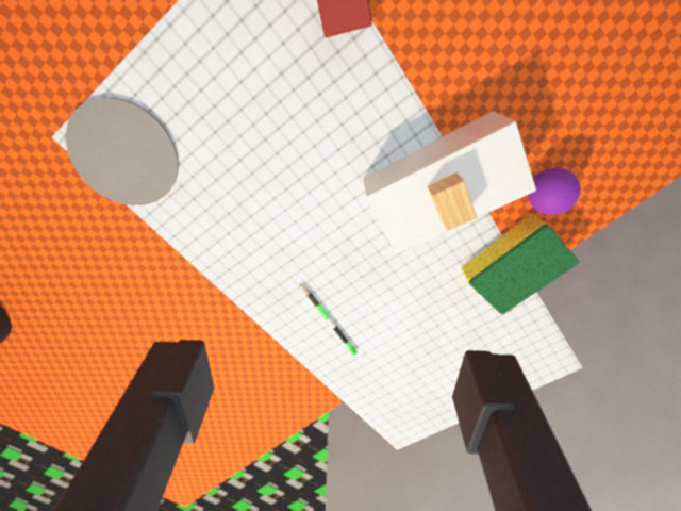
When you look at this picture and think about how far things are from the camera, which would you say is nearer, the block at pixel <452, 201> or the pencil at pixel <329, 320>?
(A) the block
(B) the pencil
A
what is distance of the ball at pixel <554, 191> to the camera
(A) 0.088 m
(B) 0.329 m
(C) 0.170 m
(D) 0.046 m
B
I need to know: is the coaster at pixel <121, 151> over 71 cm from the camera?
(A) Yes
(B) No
B
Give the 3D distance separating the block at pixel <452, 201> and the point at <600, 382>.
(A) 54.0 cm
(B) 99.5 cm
A
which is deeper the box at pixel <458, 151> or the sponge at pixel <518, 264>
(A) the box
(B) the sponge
B
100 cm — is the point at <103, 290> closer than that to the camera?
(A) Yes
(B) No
A
